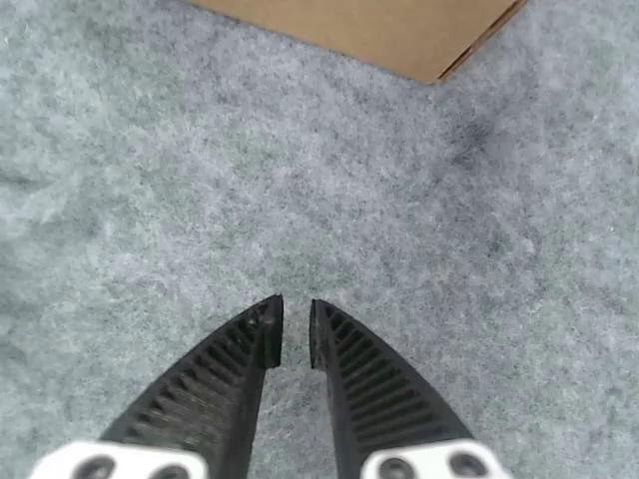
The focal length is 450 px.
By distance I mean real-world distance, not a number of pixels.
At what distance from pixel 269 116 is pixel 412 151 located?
0.070 m

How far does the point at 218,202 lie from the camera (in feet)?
0.644

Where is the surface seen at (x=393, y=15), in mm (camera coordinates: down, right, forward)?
(-83, 30, 172)

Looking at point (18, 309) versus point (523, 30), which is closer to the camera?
point (18, 309)

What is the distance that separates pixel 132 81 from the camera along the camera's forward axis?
0.192 meters

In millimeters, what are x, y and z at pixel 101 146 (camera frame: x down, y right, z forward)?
(-36, -87, 187)

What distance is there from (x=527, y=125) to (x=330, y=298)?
0.133m

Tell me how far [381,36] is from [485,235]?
10.5cm

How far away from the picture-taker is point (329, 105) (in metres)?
0.212

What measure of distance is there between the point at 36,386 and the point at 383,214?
15.7 centimetres

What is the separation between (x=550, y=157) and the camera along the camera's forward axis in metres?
0.231

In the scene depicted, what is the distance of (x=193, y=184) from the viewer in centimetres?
19.4

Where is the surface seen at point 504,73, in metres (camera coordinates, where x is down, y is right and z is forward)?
(-0.081, 0.096, 0.230)

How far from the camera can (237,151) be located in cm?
20.1

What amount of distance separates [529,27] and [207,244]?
0.196 m

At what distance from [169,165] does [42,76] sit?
61 mm

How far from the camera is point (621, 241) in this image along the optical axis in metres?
0.235

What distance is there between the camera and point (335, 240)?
20.8 cm

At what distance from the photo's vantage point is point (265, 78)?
8.03 inches
